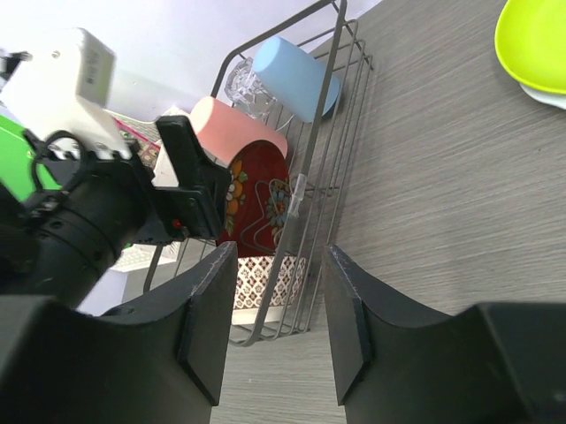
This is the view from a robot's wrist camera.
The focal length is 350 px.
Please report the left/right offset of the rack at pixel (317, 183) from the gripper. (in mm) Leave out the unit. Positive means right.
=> 45
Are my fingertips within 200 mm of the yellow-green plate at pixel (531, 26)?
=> No.
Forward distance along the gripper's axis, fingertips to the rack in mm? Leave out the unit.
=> 244
